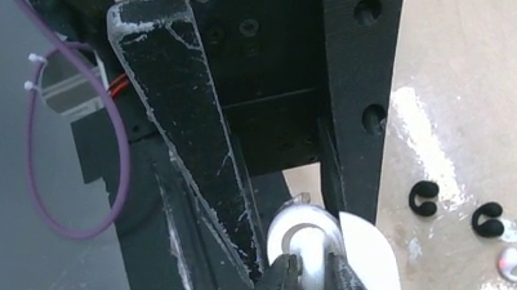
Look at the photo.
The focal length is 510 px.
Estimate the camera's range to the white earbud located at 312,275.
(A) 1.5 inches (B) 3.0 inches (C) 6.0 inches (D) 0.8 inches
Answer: C
